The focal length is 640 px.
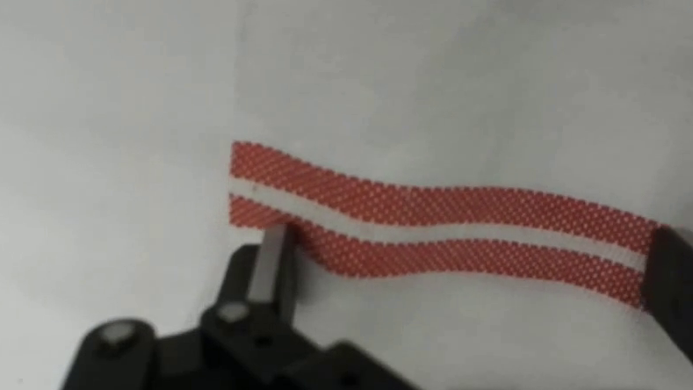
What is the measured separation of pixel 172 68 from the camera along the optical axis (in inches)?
6.43

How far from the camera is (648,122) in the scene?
0.155 meters

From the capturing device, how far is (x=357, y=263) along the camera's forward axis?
0.552ft

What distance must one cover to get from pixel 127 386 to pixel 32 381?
127mm

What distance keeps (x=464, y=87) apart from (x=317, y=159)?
40 mm

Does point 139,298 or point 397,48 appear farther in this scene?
point 139,298

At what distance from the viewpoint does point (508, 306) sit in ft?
0.572

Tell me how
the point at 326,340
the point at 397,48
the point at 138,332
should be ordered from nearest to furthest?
the point at 138,332 < the point at 397,48 < the point at 326,340

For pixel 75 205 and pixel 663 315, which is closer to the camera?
pixel 663 315

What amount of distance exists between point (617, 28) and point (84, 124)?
5.30 inches

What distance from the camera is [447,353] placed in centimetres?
17.9

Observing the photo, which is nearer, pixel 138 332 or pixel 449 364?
pixel 138 332

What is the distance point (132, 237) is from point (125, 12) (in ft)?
0.203

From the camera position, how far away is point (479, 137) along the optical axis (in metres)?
0.158

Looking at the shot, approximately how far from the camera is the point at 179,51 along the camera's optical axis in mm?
161

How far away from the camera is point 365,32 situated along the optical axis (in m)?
0.151

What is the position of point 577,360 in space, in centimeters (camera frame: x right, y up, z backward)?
(6.3, -4.5, -17.7)

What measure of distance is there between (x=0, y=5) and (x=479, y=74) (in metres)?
0.119

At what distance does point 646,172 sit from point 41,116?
15.5 centimetres

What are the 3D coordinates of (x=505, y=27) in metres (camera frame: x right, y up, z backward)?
(0.037, 0.039, -0.149)

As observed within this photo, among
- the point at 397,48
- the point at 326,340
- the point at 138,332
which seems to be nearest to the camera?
the point at 138,332

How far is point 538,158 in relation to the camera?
15.9 cm

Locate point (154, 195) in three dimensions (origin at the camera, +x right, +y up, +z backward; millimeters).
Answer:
(-53, 0, -177)
